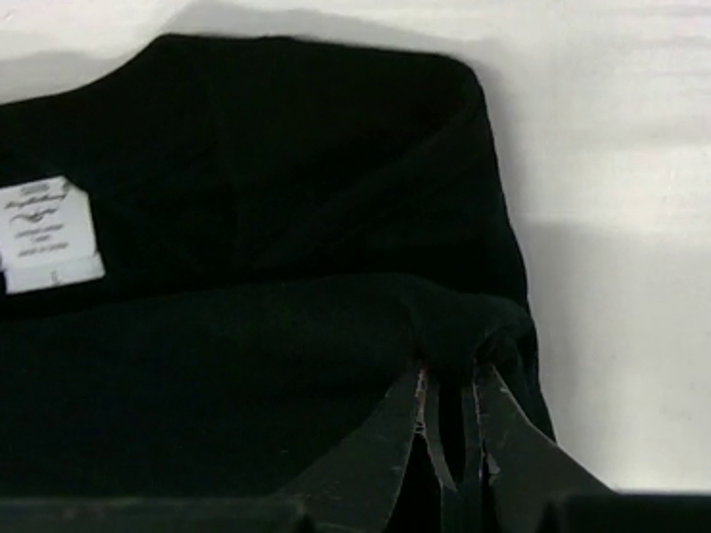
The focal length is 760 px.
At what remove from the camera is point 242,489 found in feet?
0.727

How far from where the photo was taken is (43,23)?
208 mm

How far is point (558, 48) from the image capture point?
17.5cm

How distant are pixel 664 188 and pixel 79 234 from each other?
0.161 meters

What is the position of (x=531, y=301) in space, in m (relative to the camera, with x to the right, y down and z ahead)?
(0.048, 0.010, 0.203)

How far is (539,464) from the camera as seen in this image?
87mm

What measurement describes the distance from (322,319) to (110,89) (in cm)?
8.1

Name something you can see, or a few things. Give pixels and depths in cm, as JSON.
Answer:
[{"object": "t-shirt", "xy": [225, 315], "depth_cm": 21.1}, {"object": "label", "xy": [43, 232], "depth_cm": 22.7}]

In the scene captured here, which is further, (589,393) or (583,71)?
(589,393)

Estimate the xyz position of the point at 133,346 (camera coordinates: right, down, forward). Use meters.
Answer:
(-0.062, 0.022, 0.221)

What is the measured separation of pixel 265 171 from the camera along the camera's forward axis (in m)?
0.198

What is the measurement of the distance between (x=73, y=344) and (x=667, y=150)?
0.173 meters

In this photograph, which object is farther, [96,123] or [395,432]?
[96,123]

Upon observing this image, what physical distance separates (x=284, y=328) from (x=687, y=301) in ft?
0.353

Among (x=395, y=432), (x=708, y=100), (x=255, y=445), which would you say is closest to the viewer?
(x=395, y=432)

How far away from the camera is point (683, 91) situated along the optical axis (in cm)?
17.1

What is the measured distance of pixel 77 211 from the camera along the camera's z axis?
0.223 metres

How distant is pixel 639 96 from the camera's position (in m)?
0.174
